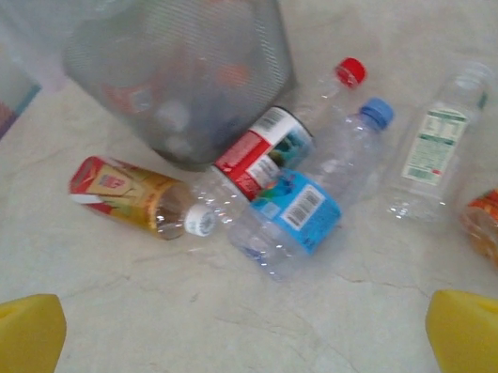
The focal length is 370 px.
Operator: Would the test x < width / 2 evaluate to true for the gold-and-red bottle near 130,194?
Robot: yes
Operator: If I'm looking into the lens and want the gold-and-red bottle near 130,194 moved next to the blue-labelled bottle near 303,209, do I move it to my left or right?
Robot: left
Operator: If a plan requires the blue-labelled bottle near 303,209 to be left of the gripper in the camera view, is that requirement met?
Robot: no
